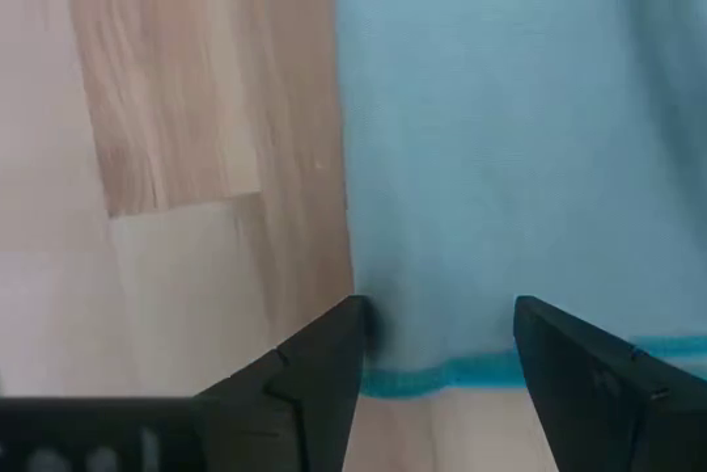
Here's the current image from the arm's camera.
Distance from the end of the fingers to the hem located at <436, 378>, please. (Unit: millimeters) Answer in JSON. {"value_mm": 21}
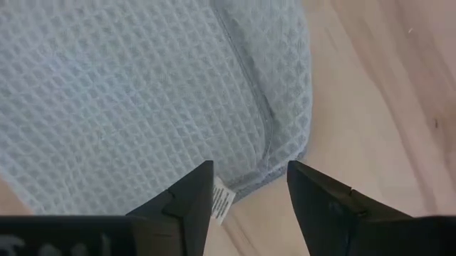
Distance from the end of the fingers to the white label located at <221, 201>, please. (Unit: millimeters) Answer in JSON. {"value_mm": 62}
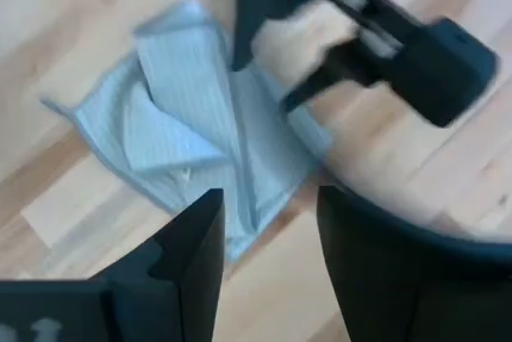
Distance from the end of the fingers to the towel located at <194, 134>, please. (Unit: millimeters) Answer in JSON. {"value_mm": 264}
